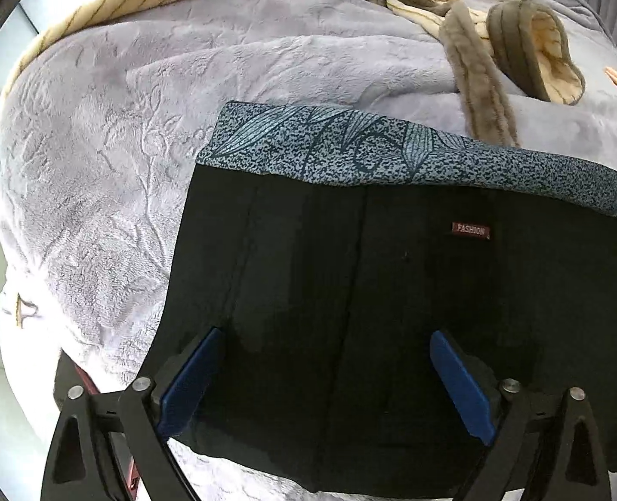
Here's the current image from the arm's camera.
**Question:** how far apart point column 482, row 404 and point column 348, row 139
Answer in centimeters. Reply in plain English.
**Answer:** That's roughly 14.0 cm.

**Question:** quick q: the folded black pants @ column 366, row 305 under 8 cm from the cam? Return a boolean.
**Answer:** False

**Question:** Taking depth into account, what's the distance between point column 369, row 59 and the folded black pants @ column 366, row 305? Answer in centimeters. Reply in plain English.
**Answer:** That's roughly 17.1 cm.

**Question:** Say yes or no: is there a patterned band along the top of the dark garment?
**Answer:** Yes, there is.

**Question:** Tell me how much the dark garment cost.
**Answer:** I can't tell what the garment cost from this photo.

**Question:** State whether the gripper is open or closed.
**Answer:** The gripper is open, with its two fingers spread apart.

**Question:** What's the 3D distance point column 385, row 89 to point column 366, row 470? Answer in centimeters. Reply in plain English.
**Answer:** roughly 23.0 cm

